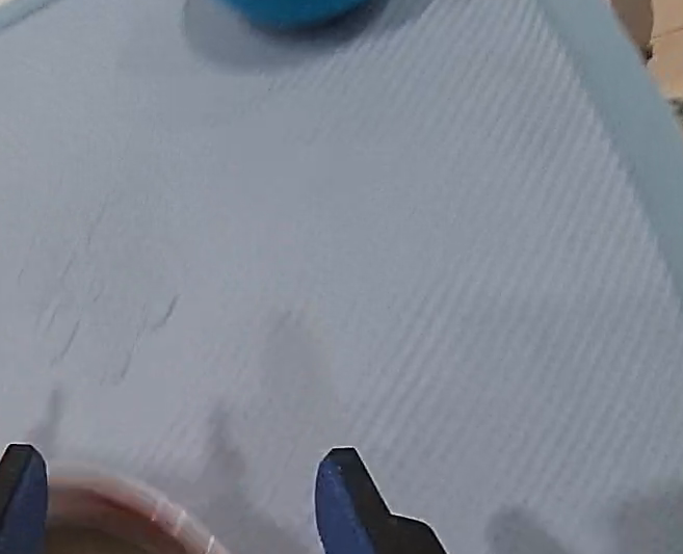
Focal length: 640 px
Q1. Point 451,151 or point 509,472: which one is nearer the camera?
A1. Point 509,472

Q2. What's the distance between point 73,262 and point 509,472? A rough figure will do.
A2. About 24 cm

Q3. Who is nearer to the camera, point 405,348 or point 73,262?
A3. Point 405,348

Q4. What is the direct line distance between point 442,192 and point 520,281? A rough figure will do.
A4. About 5 cm

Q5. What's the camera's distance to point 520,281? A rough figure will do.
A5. About 27 cm

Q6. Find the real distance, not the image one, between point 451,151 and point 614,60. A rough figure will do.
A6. About 10 cm

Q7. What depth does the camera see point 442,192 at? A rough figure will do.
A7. About 29 cm

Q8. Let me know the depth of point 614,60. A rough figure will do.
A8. About 29 cm

